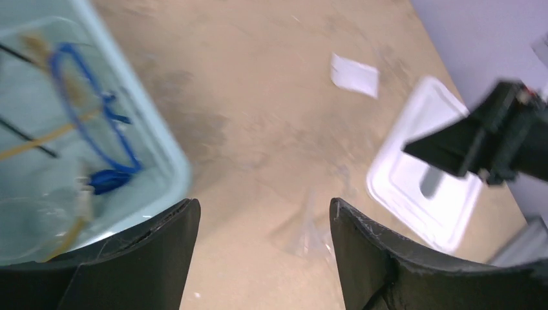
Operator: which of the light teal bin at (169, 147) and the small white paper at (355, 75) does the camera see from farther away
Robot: The small white paper.
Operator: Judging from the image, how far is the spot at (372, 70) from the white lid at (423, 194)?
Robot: 24.5 cm.
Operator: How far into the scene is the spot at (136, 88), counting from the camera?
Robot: 24.5 cm.
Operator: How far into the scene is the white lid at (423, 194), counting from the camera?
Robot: 48.5 cm.
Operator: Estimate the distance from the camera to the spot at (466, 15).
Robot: 53.3 cm.
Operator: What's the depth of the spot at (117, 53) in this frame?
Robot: 24.7 cm.
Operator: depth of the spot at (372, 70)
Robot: 52.2 cm.
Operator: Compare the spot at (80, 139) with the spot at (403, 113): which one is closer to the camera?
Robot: The spot at (80, 139).
